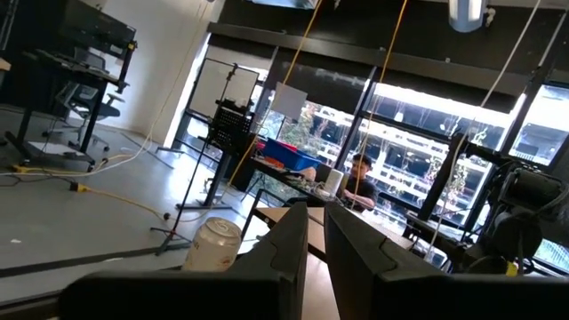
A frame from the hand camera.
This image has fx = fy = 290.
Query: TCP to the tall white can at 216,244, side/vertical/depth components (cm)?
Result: left 10.5 cm; down 17.6 cm; forward 22.6 cm
